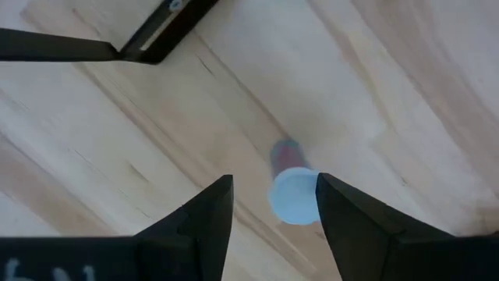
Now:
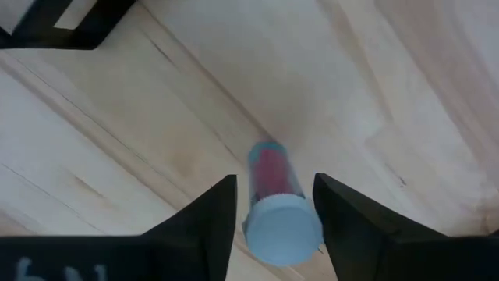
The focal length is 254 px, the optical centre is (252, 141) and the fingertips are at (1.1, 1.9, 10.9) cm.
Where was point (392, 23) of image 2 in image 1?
[388, 47]
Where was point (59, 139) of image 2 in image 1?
[123, 134]
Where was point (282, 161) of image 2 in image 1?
[298, 156]
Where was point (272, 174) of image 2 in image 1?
[289, 167]
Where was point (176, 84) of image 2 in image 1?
[216, 93]
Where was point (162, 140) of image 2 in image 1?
[201, 137]
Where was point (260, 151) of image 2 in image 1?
[281, 148]
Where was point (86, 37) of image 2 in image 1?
[154, 55]
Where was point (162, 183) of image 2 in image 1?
[197, 172]
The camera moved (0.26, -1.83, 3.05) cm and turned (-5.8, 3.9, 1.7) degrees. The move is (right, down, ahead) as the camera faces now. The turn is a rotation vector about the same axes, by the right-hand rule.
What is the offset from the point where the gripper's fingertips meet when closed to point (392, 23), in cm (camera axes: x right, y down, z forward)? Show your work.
In image 1: (388, 47)
Lens distortion: small
Corrected for the turn = (388, 47) rotated by (5.8, -3.9, -1.7) degrees = (369, 16)
Parallax in x = 369 − 392 = -23 px
Pixels from centre = 369 − 252 = 117 px
Depth = (focal length × move right − pixels from centre × move ahead) ÷ parallax = (254 × 0.26 − 117 × 3.05) ÷ (-23) = (66.04 − 356.85) ÷ (-23) = -290.81 ÷ (-23) = 12.6 cm
Right of the camera = (x − centre x) × depth ÷ focal length = (392 − 252) × 12.6 ÷ 254 = 6.9 cm
Down from the camera = (y − centre y) × depth ÷ focal length = (23 − 141) × 12.6 ÷ 254 = -5.9 cm
Offset = (right, down, depth) − fingertips = (6.9, -5.9, 12.6) − (1.1, 1.9, 10.9) = (5.8, -7.8, 1.7) cm
Between the fingers? no
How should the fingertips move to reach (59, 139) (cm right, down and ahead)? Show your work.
In image 1: (123, 134)
Lens distortion: small
Corrected for the turn = (123, 134) rotated by (5.8, -3.9, -1.7) degrees = (99, 112)
Parallax in x = 99 − 59 = 40 px
Pixels from centre = 99 − 252 = -153 px
Depth = (focal length × move right − pixels from centre × move ahead) ÷ parallax = (254 × 0.26 − (-153) × 3.05) ÷ 40 = (66.04 − (-466.65)) ÷ 40 = 532.69 ÷ 40 = 13.3 cm
Right of the camera = (x − centre x) × depth ÷ focal length = (59 − 252) × 13.3 ÷ 254 = -10.1 cm
Down from the camera = (y − centre y) × depth ÷ focal length = (139 − 141) × 13.3 ÷ 254 = -0.1 cm
Offset = (right, down, depth) − fingertips = (-10.1, -0.1, 13.3) − (1.1, 1.9, 10.9) = (-11.2, -2.0, 2.4) cm
Between the fingers? no
